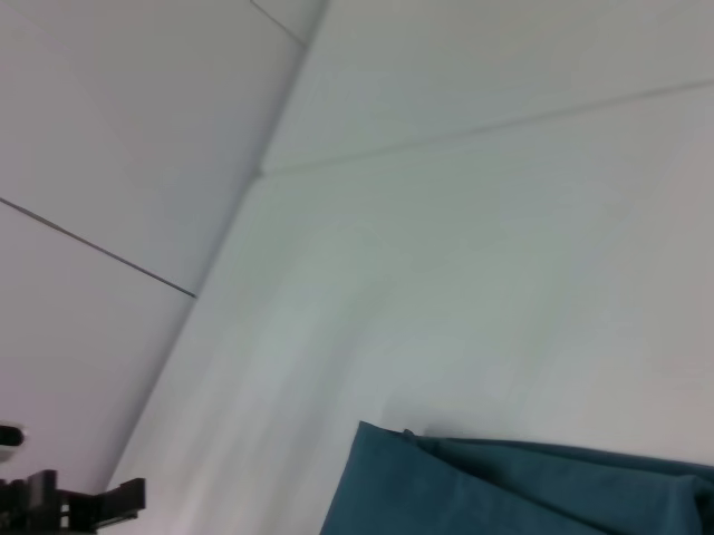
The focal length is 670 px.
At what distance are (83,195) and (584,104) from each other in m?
0.591

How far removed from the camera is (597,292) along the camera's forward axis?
1.330 feet

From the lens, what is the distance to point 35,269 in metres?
0.787

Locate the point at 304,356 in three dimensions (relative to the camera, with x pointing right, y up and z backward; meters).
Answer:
(-0.055, -0.079, -0.622)

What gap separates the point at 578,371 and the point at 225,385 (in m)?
0.423

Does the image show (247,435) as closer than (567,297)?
No

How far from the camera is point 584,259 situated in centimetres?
42.4

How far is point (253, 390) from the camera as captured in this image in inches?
26.11

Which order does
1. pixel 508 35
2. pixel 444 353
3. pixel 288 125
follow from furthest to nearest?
pixel 288 125, pixel 508 35, pixel 444 353

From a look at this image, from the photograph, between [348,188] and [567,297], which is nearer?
[567,297]

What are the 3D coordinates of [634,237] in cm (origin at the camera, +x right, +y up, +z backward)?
(16.0, 1.9, -40.4)

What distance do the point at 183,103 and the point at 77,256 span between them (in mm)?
238

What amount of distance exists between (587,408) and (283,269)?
0.422 meters

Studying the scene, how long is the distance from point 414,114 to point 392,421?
321 millimetres

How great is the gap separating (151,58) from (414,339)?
1.841 ft

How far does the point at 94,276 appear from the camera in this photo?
0.821 meters

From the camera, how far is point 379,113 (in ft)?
2.378

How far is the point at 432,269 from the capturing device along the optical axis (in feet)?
1.754

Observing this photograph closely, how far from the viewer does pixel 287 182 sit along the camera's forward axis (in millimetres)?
829

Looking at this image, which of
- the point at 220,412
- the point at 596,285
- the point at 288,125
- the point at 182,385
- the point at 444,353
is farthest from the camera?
the point at 288,125

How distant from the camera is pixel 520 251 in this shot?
469 mm

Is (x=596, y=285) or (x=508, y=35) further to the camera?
(x=508, y=35)

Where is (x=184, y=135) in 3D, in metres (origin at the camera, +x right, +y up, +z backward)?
(-0.232, 0.176, -0.881)
